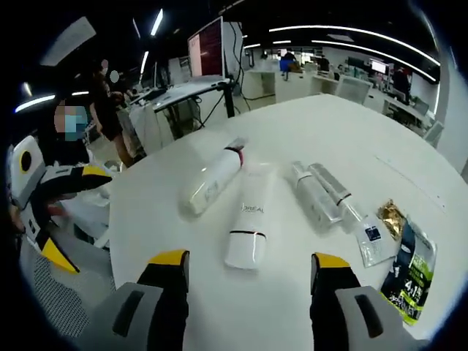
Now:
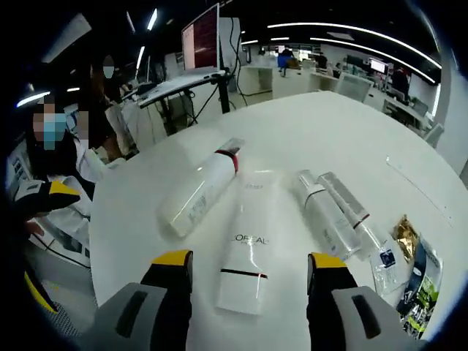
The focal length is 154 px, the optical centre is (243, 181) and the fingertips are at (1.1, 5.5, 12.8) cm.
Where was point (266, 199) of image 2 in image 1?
[265, 185]
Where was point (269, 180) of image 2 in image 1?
[268, 171]
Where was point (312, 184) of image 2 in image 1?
[302, 172]
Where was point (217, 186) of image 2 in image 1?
[225, 176]
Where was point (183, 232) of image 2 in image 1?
[199, 210]
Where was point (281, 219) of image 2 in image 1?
[277, 200]
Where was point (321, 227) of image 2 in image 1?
[309, 203]
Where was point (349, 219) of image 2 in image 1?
[332, 197]
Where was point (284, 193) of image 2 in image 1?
[280, 180]
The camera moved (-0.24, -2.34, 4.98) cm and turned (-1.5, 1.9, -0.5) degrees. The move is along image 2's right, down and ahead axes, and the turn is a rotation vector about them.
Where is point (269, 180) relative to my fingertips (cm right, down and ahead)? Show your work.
Same point in image 1: (268, 171)
Lens distortion: small
Corrected for the turn = (268, 171) rotated by (1.5, -1.9, 0.5) degrees = (263, 167)
Parallax in y = 167 - 180 = -13 px
Pixels from centre = 167 - 181 = -14 px
Depth = (focal length · move down - pixels from centre · move ahead) / parallax = (154 · (-2.34) - (-14) · 4.98) / (-13) = (-360.36 - (-69.72)) / (-13) = -290.64 / (-13) = 22.4 cm
Right of the camera = (x - centre x) · depth / focal length = (269 - 243) · 22.4 / 154 = 3.8 cm
Down from the camera = (y - centre y) · depth / focal length = (180 - 181) · 22.4 / 154 = -0.1 cm
Offset = (right, down, depth) - fingertips = (3.8, -0.1, 22.4) - (1.1, 5.5, 12.8) = (2.7, -5.6, 9.6) cm
Between the fingers? no
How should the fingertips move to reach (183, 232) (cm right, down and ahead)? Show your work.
Same point in image 1: (199, 210)
Lens distortion: too large to triangulate
Depth ≈ 16.2 cm
Right of the camera ≈ -6.9 cm
Down from the camera ≈ 5.9 cm
Offset = (right, down, depth) - fingertips = (-6.9, 5.9, 16.2) - (1.1, 5.5, 12.8) = (-8.0, 0.4, 3.4) cm
Between the fingers? no
